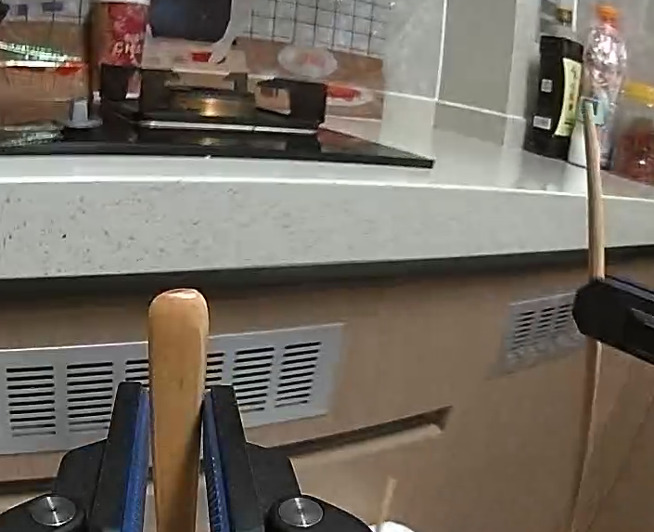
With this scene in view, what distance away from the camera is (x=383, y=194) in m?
0.366

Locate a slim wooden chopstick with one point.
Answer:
(593,214)

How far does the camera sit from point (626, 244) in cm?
57.6

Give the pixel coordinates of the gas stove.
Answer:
[11, 139]

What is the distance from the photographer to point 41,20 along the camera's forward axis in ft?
2.278

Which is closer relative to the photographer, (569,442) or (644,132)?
(569,442)

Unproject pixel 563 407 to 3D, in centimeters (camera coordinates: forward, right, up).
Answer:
(67.4, 31.1, -17.5)

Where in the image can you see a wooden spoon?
[177,512]

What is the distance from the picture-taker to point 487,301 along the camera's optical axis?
50.3 centimetres

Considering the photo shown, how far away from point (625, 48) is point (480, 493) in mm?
808

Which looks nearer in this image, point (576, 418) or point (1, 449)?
point (1, 449)

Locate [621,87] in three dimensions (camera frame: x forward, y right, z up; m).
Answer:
(0.886, 0.542, 0.296)

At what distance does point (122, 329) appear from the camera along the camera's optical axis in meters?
0.327

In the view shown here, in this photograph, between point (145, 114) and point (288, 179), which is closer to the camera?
point (288, 179)

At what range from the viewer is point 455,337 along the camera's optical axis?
0.495 metres

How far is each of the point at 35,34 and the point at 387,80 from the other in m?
0.636

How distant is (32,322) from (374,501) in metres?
0.374

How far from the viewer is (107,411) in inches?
13.39

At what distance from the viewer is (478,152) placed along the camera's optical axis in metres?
0.682

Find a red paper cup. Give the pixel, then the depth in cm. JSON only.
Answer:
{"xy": [119, 33], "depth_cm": 69.1}

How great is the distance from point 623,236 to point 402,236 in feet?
1.087
